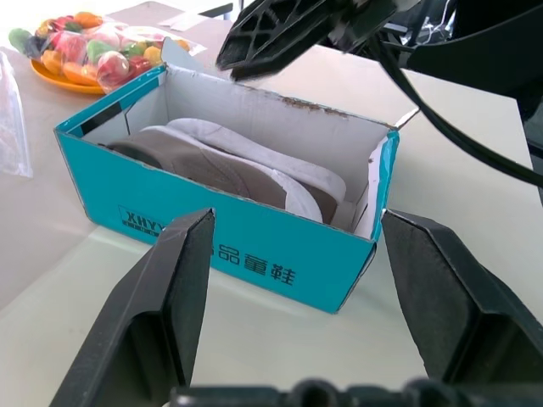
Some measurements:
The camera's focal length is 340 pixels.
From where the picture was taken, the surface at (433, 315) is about 7 cm away.
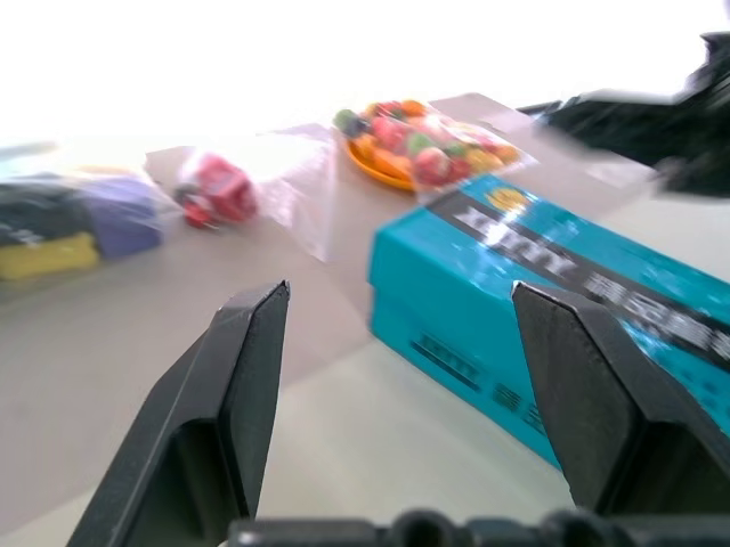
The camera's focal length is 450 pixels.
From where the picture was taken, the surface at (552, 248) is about 29 cm away.
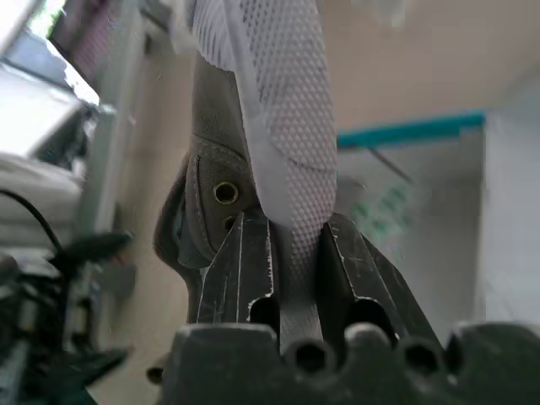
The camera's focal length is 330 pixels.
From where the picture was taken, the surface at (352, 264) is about 7 cm away.
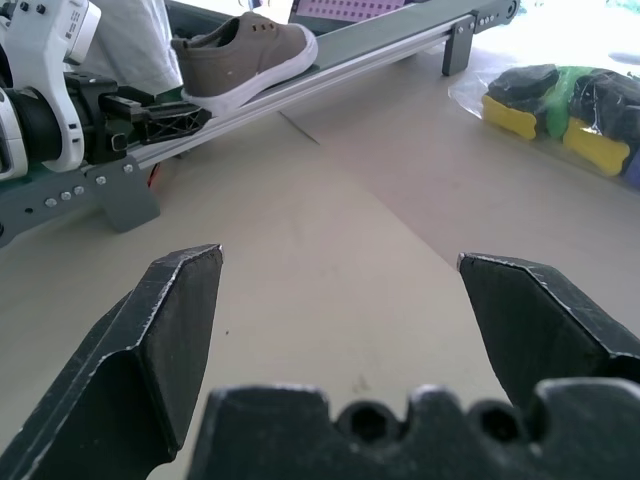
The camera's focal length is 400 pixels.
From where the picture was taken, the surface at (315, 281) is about 31 cm away.
